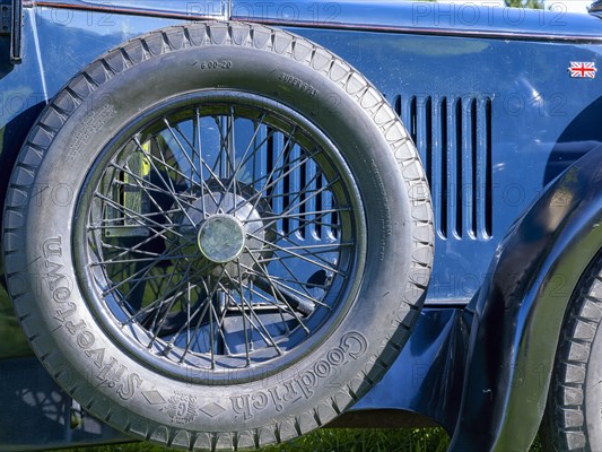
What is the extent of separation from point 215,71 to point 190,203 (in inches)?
14.8

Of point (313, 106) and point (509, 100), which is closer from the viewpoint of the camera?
point (313, 106)

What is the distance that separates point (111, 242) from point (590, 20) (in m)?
1.81

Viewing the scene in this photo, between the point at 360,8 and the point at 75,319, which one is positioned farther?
the point at 360,8

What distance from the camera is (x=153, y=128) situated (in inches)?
95.3

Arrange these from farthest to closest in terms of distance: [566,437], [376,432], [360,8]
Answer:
[376,432], [360,8], [566,437]

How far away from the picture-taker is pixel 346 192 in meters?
2.40

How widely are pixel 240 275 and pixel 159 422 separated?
45 centimetres

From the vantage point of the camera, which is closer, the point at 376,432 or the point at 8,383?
the point at 8,383

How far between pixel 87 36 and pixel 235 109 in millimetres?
542

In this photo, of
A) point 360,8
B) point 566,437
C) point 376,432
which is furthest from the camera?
point 376,432

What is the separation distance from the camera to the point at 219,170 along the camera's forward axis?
8.65 ft

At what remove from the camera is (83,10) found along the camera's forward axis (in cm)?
258

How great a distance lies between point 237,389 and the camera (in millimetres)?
2331

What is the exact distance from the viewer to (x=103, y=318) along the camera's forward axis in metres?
2.32

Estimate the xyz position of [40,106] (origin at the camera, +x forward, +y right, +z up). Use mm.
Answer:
(2532, -771, 352)

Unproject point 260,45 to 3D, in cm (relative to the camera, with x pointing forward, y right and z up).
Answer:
(237, -11, 50)

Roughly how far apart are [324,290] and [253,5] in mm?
950

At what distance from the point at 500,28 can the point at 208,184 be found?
1160mm

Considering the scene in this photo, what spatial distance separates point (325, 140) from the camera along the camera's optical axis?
2391 millimetres

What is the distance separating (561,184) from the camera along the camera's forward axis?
2281 mm

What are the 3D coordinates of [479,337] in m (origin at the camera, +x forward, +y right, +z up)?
(2.38, 0.49, -0.31)

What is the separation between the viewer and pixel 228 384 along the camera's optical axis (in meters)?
2.34
